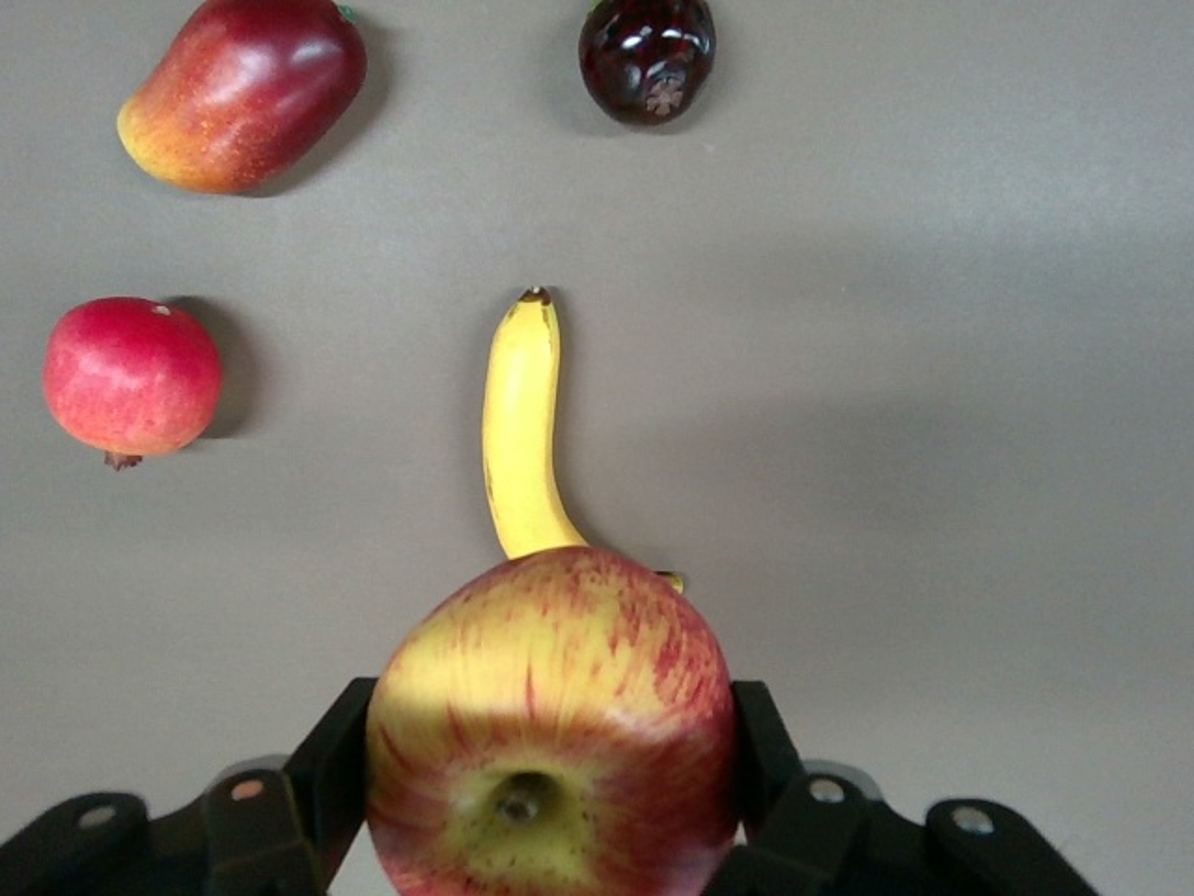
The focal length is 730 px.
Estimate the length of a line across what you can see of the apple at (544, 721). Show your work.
Physical size ≈ 6.6 cm
Endpoints: (366, 721), (734, 721)
Size in the image = 734 - 366 = 368 px
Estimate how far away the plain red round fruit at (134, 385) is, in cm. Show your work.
Physical size ≈ 7.8 cm
Endpoints: (105, 297), (158, 455)
Size in the image = sqrt((158 - 105)^2 + (455 - 297)^2) = 167 px
Depth = focal length * physical size / size in the image = 730 * 7.8 / 167 = 34.1 cm
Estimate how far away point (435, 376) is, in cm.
40.1
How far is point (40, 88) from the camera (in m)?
0.364
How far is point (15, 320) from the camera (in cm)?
39.8
